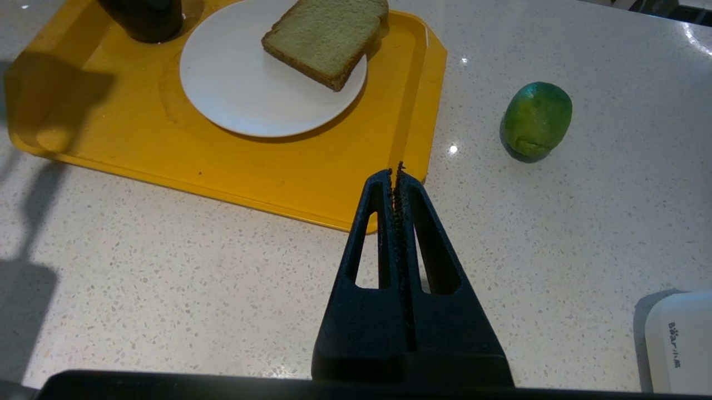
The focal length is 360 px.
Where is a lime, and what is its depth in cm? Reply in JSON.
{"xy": [537, 118], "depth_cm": 34.3}
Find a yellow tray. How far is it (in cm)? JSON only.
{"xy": [167, 150], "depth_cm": 36.7}
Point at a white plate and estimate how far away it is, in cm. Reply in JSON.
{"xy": [234, 94], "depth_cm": 37.3}
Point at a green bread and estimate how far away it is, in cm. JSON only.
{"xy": [327, 37], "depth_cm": 40.1}
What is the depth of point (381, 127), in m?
0.392
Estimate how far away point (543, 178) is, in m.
0.372
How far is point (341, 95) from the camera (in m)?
0.382
